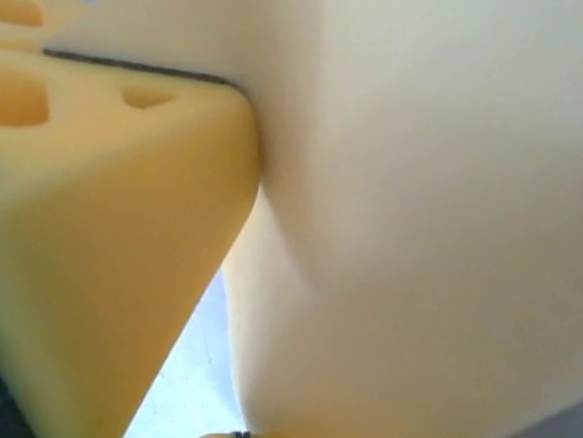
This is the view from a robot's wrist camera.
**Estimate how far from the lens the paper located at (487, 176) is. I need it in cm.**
approx. 5.5cm

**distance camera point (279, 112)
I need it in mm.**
approx. 67mm

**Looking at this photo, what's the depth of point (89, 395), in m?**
approx. 0.051m

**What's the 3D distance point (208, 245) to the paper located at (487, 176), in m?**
approx. 0.029m

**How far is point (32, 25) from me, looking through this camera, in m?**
approx. 0.066m

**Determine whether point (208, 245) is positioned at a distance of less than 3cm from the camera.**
no

